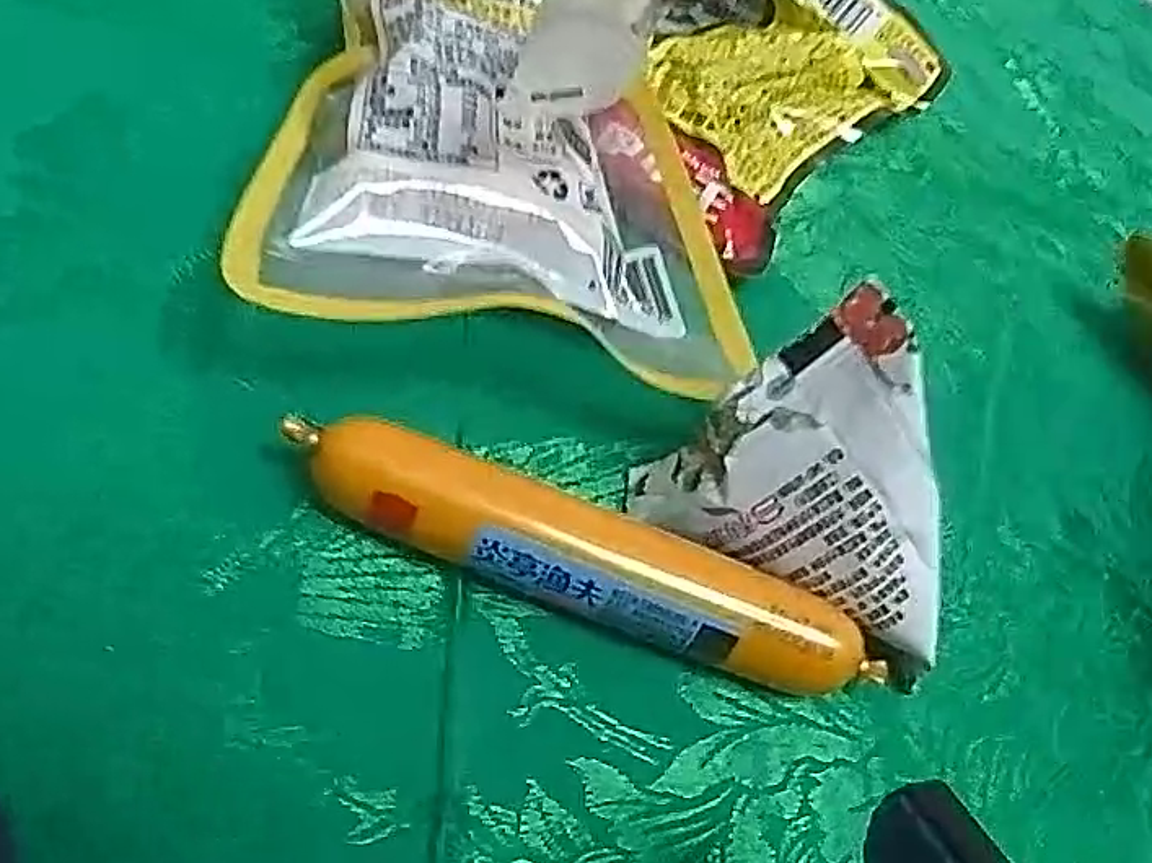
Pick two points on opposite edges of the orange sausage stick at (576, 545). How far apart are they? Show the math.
Actual size ≈ 1.7 cm
Endpoints: (550, 610), (594, 503)
Apparent size = sqrt((594 - 550)^2 + (610 - 503)^2) = 116 px
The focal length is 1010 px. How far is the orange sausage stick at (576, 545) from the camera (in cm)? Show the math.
Distance from the camera = focal length * actual size / apparent size = 1010 * 1.7 / 116 = 14.8 cm
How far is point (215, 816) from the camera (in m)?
0.128
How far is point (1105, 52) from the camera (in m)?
0.430
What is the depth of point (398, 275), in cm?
16.7
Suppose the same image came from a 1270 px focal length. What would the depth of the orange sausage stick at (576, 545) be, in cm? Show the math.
Distance from the camera = focal length * actual size / apparent size = 1270 * 1.7 / 116 = 18.6 cm
